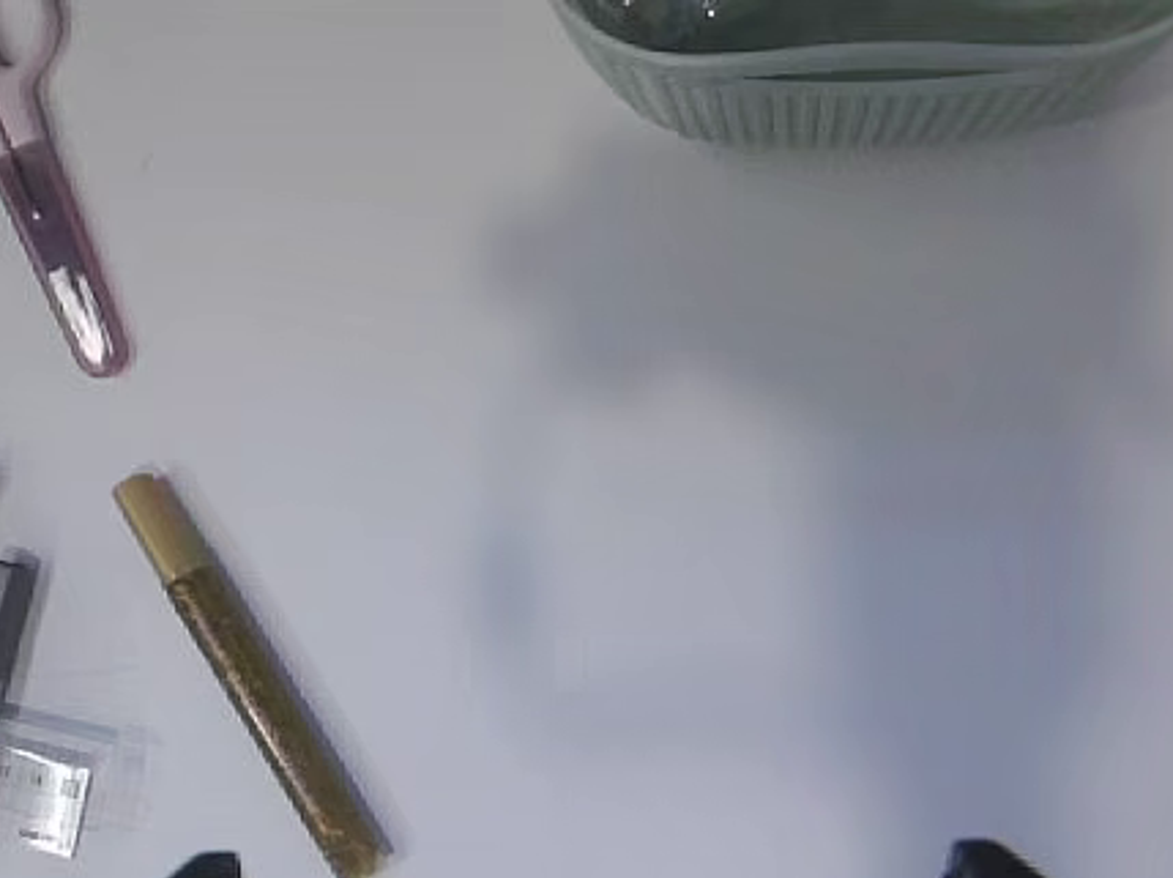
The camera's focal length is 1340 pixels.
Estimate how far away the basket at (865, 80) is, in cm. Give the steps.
Actual span ~ 11.4 cm
Edges: (600, 75), (1125, 75)
Span in pixels = 1125 - 600 = 525 px
Distance from the camera = focal length * actual span / span in pixels = 1340 * 11.4 / 525 = 29.1 cm
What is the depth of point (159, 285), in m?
0.388
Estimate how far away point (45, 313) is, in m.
0.393
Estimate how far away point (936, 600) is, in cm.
35.9
